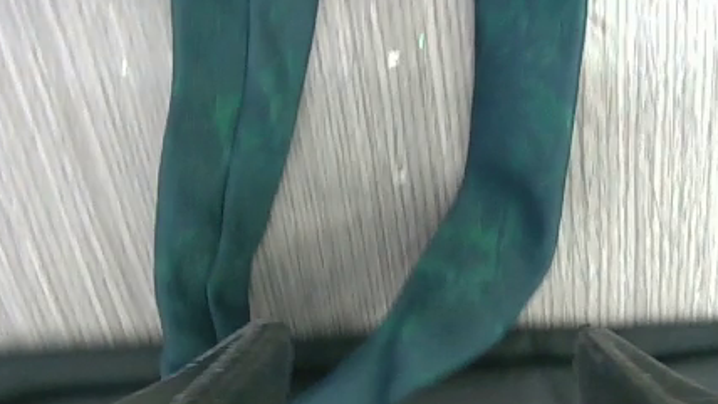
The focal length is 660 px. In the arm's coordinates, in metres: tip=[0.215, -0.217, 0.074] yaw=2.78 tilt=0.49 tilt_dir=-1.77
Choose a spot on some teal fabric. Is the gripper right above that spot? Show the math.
Teal fabric: at (483, 264)
Where the gripper would land: (447, 247)
Offset right in the picture ≈ 0.011 m
Offset up in the picture ≈ -0.004 m
Picture right, in the arm's axes = (cos(yaw), sin(yaw)) = (cos(2.78), sin(2.78)) = (-0.935, 0.354)
Picture up, in the arm's axes = (-sin(yaw), cos(yaw)) = (-0.354, -0.935)
Move = offset right × picture right + offset up × picture up = 0.011 × (-0.935, 0.354) + (-0.004) × (-0.354, -0.935) = (-0.009, 0.008) m
New position = tip + move = (0.215, -0.217) + (-0.009, 0.008) = (0.206, -0.209) m
Distance to move = √((-0.009)² + 0.008²) = 0.012 m
Lined up (within 0.02 m)? 0.012 < 0.02, so yes
